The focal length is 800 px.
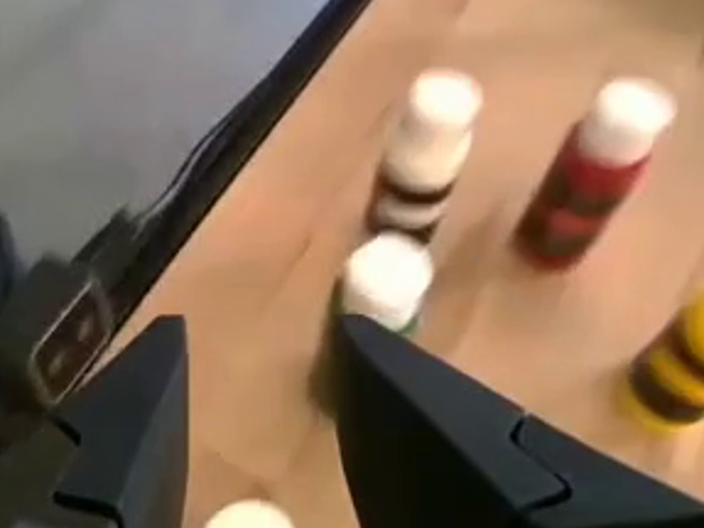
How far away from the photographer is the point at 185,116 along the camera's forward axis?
1476 millimetres

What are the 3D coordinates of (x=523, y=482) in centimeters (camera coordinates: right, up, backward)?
(1.3, -1.7, -6.6)

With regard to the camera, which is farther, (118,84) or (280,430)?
(118,84)

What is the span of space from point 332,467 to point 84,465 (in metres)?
0.28

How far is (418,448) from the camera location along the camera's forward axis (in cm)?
7.8

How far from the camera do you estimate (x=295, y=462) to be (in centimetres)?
33.4

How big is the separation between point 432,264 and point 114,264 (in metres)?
0.15

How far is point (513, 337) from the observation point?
0.38m

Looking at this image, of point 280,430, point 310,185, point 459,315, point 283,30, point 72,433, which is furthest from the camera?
point 283,30

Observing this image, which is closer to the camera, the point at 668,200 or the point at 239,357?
the point at 239,357

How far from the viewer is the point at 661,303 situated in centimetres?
40.2

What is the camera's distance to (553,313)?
1.280 feet

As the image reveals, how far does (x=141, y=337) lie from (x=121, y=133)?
1.42 metres

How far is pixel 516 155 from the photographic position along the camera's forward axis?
0.44 metres

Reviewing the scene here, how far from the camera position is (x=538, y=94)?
466 millimetres

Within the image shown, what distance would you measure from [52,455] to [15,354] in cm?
24.2

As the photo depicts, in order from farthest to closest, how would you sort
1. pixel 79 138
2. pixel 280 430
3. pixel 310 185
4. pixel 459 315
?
pixel 79 138
pixel 310 185
pixel 459 315
pixel 280 430

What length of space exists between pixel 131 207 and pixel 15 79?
50.81 inches

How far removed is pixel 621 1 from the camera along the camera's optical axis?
0.52 metres

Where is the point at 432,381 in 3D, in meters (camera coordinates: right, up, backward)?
(0.008, -0.012, -0.085)

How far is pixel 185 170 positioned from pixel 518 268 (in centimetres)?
16.8

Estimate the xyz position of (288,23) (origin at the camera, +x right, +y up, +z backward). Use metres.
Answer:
(-0.134, 0.504, -1.642)
